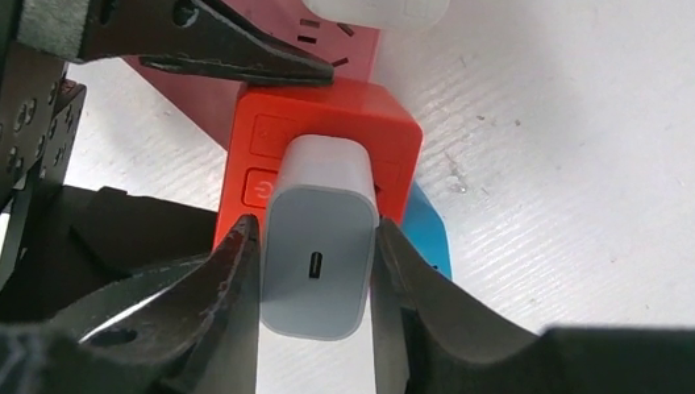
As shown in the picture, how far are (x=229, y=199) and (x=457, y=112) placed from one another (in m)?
0.120

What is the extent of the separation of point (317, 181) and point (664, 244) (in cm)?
20.8

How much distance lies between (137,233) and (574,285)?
208mm

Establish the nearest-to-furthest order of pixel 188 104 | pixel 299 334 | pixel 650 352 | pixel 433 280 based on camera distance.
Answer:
pixel 650 352
pixel 433 280
pixel 299 334
pixel 188 104

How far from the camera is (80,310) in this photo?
0.525 ft

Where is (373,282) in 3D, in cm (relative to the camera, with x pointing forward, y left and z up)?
(12.8, -0.5, -1.9)

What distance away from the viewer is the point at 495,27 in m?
0.245

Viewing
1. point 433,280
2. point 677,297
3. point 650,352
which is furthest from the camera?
point 677,297

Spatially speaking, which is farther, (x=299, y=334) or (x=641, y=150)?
(x=641, y=150)

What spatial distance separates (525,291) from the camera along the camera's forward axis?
0.290m

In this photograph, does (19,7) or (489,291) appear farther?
(489,291)

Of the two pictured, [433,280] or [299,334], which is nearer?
[433,280]

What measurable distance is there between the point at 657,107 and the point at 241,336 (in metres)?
0.229

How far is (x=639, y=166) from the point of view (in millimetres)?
264

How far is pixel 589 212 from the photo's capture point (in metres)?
0.273

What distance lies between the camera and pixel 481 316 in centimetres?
8.3

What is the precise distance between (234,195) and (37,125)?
0.212ft

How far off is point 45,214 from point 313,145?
3.68 inches

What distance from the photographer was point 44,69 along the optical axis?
0.134 m

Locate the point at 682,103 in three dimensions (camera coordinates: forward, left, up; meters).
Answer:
(0.252, -0.147, 0.041)

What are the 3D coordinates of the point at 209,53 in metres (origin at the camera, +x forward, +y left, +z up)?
(0.158, 0.039, 0.041)

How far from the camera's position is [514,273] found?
0.940 feet

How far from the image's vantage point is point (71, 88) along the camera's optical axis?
0.613 feet
